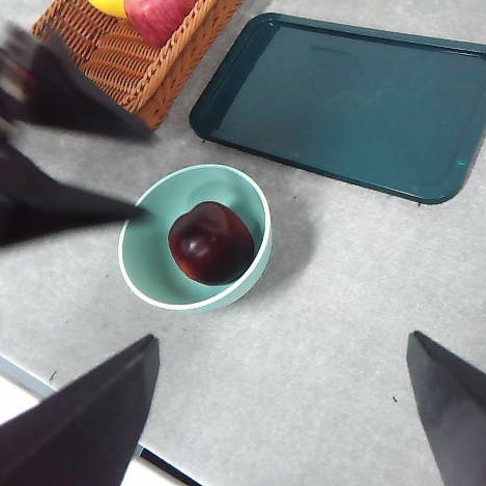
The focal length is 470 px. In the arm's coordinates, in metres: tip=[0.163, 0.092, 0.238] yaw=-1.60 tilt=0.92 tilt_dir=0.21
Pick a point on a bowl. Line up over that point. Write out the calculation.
Bowl: at (150, 267)
Where the gripper would land: (378, 439)
Offset right in the picture ~ -0.154 m
Offset up in the picture ~ 0.118 m
Picture right, in the arm's axes = (cos(yaw), sin(yaw)) = (cos(-1.60), sin(-1.60)) = (-0.029, -1.000)
Picture up, in the arm's axes = (-sin(yaw), cos(yaw)) = (1.000, -0.029)
Move = offset right * picture right + offset up * picture up = -0.154 * (-0.029, -1.000) + 0.118 * (1.000, -0.029) = (0.122, 0.151) m
New position = tip + move = (0.163, 0.092) + (0.122, 0.151) = (0.285, 0.243) m
Distance to move = sqrt(0.122**2 + 0.151**2) = 0.194 m
Lined up before the move (within 0.02 m)? 0.194 >= 0.02, so no
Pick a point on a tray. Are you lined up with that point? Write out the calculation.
Tray: at (359, 102)
Where the gripper would land: (378, 439)
Offset right in the picture ~ 0.009 m (measured in the arm's xy plane; from this camera angle, the point appears left of the landing spot)
Offset up in the picture ~ 0.281 m
Picture right, in the arm's axes = (cos(yaw), sin(yaw)) = (cos(-1.60), sin(-1.60)) = (-0.029, -1.000)
Picture up, in the arm's axes = (-sin(yaw), cos(yaw)) = (1.000, -0.029)
Move = offset right * picture right + offset up * picture up = 0.009 * (-0.029, -1.000) + 0.281 * (1.000, -0.029) = (0.281, -0.017) m
New position = tip + move = (0.163, 0.092) + (0.281, -0.017) = (0.444, 0.075) m
Distance to move = sqrt(0.281**2 + (-0.017)**2) = 0.282 m
Lined up (within 0.02 m)? 0.282 >= 0.02, so no
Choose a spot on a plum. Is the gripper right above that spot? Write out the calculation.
Plum: at (211, 243)
Where the gripper would land: (378, 439)
Offset right in the picture ~ -0.099 m
Offset up in the picture ~ 0.123 m
Picture right, in the arm's axes = (cos(yaw), sin(yaw)) = (cos(-1.60), sin(-1.60)) = (-0.029, -1.000)
Picture up, in the arm's axes = (-sin(yaw), cos(yaw)) = (1.000, -0.029)
Move = offset right * picture right + offset up * picture up = -0.099 * (-0.029, -1.000) + 0.123 * (1.000, -0.029) = (0.126, 0.095) m
New position = tip + move = (0.163, 0.092) + (0.126, 0.095) = (0.289, 0.187) m
Distance to move = sqrt(0.126**2 + 0.095**2) = 0.158 m
Lined up (within 0.02 m)? 0.158 >= 0.02, so no
